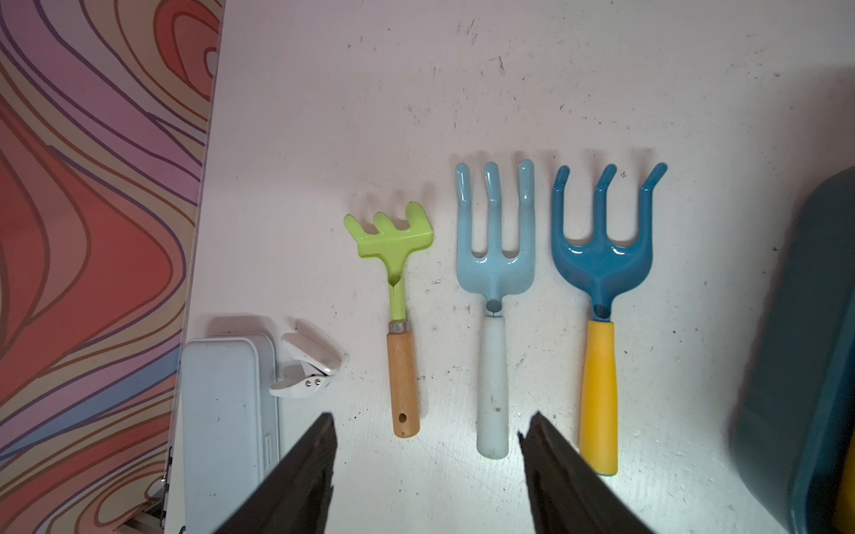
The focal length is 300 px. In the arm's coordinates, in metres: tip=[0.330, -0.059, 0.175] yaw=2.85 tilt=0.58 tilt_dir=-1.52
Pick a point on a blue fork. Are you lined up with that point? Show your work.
Blue fork: at (494, 275)
Going straight down, the gripper lands at: (469, 340)
Offset right in the image ~ 0.022 m
Offset up in the image ~ 0.052 m
Image right, in the arm's axes = (cos(yaw), sin(yaw)) = (cos(2.85), sin(2.85)) = (-0.958, 0.287)
Image up, in the arm's axes = (-sin(yaw), cos(yaw)) = (-0.287, -0.958)
Move = offset right * image right + offset up * image up = 0.022 * (-0.958, 0.287) + 0.052 * (-0.287, -0.958) = (-0.036, -0.044) m
Goal = tip + move = (0.330, -0.059) + (-0.036, -0.044) = (0.294, -0.103) m
Length of the move = sqrt((-0.036)**2 + (-0.044)**2) = 0.057 m
Lined up (within 0.02 m)? 0.057 >= 0.02, so no
